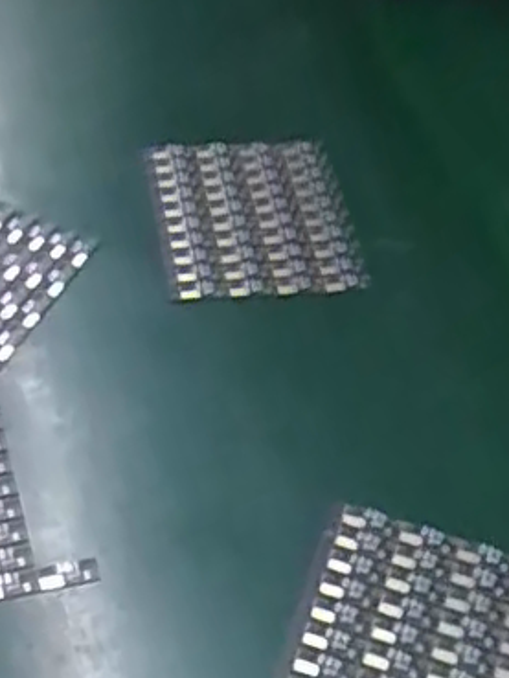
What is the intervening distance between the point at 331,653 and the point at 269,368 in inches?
5.05

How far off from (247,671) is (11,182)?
254 millimetres

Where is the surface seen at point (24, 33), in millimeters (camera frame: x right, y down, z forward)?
(-118, -152, 567)

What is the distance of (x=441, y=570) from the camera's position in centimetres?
34.9

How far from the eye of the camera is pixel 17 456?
1.204ft

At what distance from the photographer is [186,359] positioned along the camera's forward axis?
415 millimetres

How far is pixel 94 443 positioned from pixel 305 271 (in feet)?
0.414

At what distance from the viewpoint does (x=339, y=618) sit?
1.090ft

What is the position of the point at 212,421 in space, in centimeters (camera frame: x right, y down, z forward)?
(-1.6, 3.1, 39.8)

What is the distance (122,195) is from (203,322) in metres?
0.087

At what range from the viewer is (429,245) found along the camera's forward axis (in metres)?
0.476

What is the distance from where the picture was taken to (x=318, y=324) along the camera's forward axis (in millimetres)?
436

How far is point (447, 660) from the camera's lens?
0.326 m

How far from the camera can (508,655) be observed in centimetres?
33.0

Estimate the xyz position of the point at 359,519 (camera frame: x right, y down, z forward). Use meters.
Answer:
(0.036, 0.061, 0.361)

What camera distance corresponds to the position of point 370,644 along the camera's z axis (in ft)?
1.073
